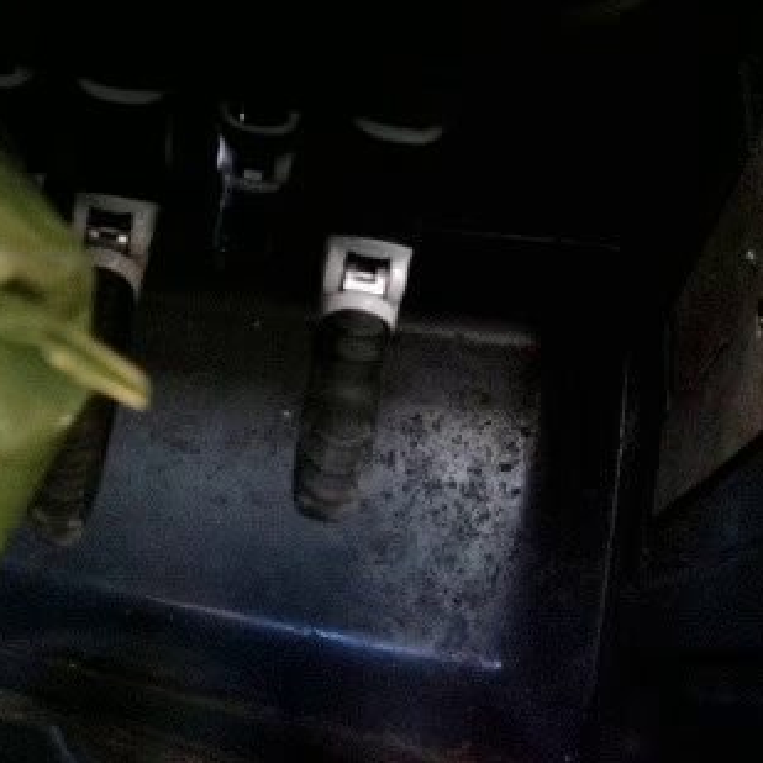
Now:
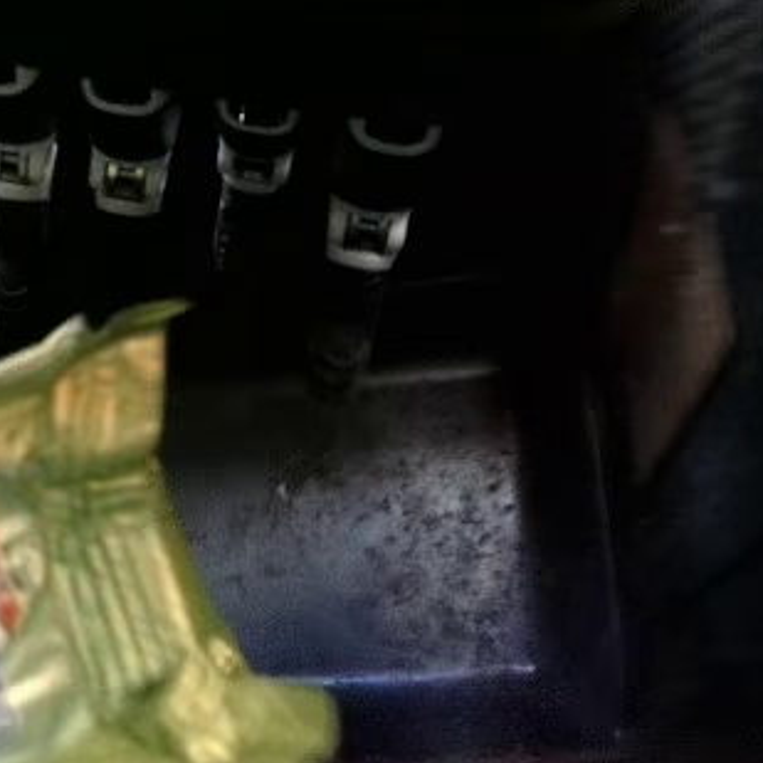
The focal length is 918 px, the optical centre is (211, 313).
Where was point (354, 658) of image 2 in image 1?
[320, 607]
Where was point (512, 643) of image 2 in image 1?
[485, 632]
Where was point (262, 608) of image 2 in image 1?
[241, 535]
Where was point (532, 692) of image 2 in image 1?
[493, 689]
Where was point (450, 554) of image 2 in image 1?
[445, 525]
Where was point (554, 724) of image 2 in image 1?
[506, 728]
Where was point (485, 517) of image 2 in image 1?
[489, 495]
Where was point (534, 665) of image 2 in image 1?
[502, 662]
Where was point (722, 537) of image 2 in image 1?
[718, 611]
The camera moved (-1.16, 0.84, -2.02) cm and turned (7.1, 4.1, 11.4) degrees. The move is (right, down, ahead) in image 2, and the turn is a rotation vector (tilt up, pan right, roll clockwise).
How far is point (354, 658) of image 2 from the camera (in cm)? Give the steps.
Same point in image 1: (320, 607)
Lens distortion: too large to triangulate
Depth ≈ 32.3 cm
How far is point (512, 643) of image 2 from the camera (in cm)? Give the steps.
Same point in image 1: (485, 632)
Lens distortion: too large to triangulate
Depth ≈ 30.9 cm
